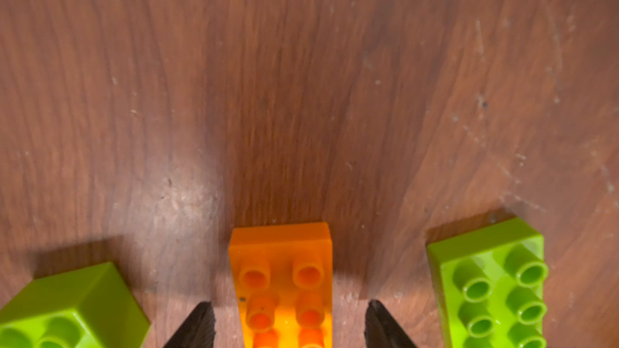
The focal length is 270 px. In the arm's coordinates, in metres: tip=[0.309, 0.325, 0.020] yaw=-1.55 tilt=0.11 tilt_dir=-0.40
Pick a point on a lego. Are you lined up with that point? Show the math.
Lego: pixel (281, 265)
Spot straight below the gripper: (294, 318)
Offset right in the image ~ -0.004 m
Offset up in the image ~ 0.027 m
Image right, in the arm's axes = (cos(yaw), sin(yaw)) = (cos(-1.55), sin(-1.55)) = (0.021, -1.000)
Image up, in the arm's axes = (-sin(yaw), cos(yaw)) = (1.000, 0.021)
Move = offset right * image right + offset up * image up = -0.004 * (0.021, -1.000) + 0.027 * (1.000, 0.021) = (0.027, 0.005) m
Goal = tip + move = (0.309, 0.325) + (0.027, 0.005) = (0.336, 0.330) m
Distance to move = sqrt(0.027**2 + 0.005**2) = 0.027 m
Lined up (within 0.02 m)? 0.027 >= 0.02, so no
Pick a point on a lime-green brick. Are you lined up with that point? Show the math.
Lime-green brick: pixel (486, 265)
Spot straight below the gripper: (294, 318)
Offset right in the image ~ 0.061 m
Offset up in the image ~ 0.023 m
Image right, in the arm's axes = (cos(yaw), sin(yaw)) = (cos(-1.55), sin(-1.55)) = (0.021, -1.000)
Image up, in the arm's axes = (-sin(yaw), cos(yaw)) = (1.000, 0.021)
Move = offset right * image right + offset up * image up = 0.061 * (0.021, -1.000) + 0.023 * (1.000, 0.021) = (0.024, -0.061) m
Goal = tip + move = (0.309, 0.325) + (0.024, -0.061) = (0.333, 0.264) m
Distance to move = sqrt(0.024**2 + (-0.061)**2) = 0.066 m
Lined up (within 0.02 m)? 0.066 >= 0.02, so no
